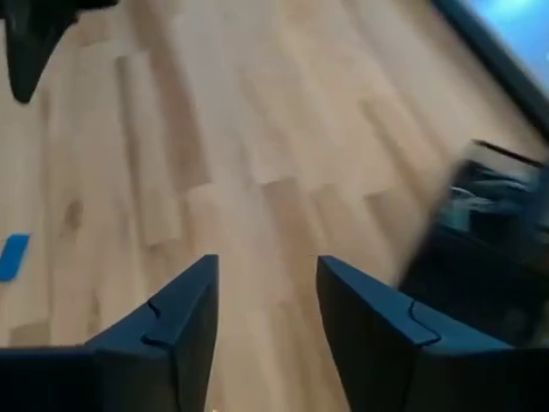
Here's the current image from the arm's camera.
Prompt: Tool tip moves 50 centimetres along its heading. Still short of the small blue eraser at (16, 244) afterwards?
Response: no

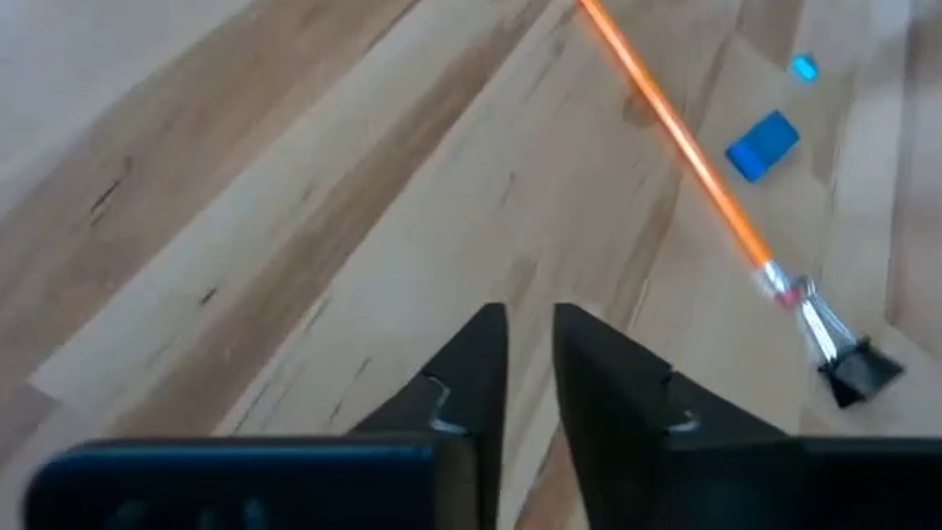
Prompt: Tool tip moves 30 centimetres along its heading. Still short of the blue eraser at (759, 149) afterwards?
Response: no

